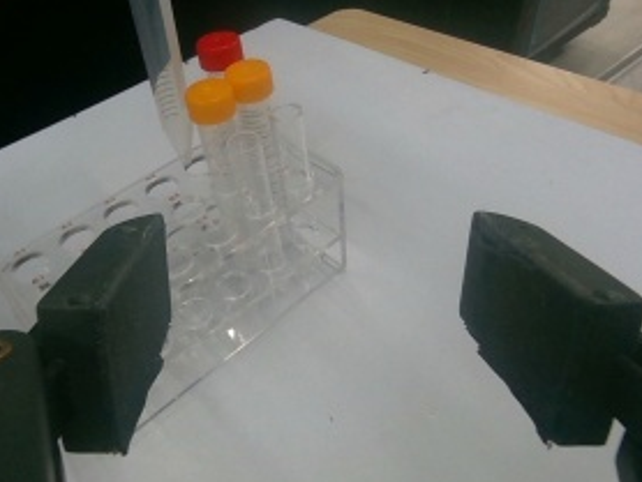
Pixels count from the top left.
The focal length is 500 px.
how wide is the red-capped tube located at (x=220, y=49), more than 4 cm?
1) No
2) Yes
1
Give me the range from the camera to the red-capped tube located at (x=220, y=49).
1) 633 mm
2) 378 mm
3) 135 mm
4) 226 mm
4
